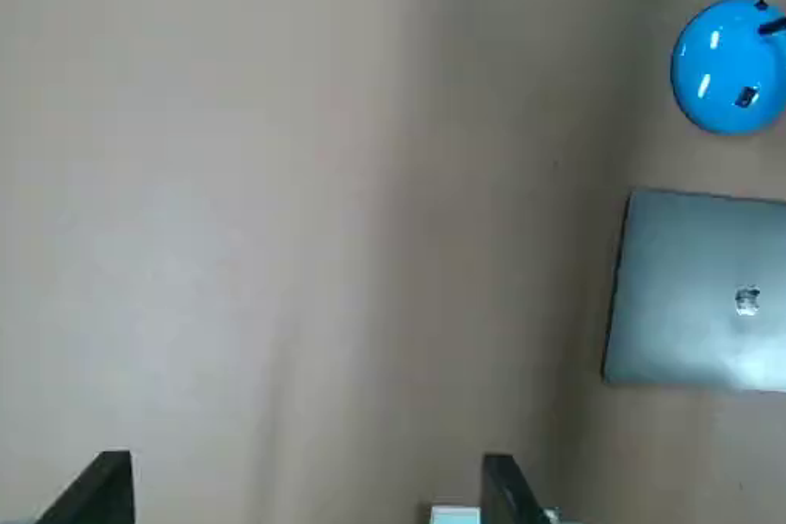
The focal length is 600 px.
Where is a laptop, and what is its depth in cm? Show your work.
Location: (721, 305)
Edge pixels: (718, 388), (727, 198)
Apparent size = √((727 - 718)² + (388 - 198)²) = 190 px
Real size ≈ 21.6 cm
Distance from the camera = focal length · real size / apparent size = 600 · 21.6 / 190 = 68.2 cm
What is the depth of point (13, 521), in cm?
65.0
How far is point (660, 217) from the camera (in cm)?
65.0
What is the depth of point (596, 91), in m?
0.636
